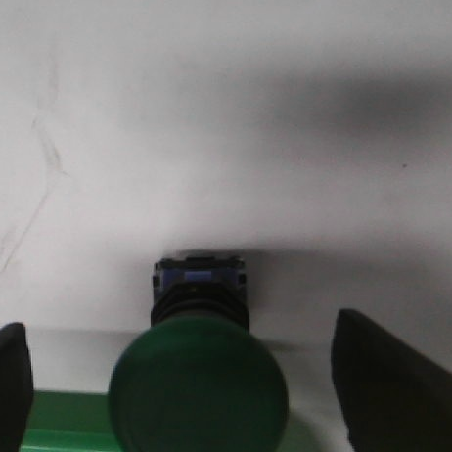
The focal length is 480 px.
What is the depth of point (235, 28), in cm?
16.5
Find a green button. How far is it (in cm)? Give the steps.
Pixel: (198, 399)
Edge pixels: (109, 392), (286, 392)
Span in the image = 286 - 109 = 177 px
Real span ≈ 3.7 cm
Depth = focal length × real span / span in the image = 480 × 3.7 / 177 = 10.0 cm
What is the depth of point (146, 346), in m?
0.101
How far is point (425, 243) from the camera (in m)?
0.171
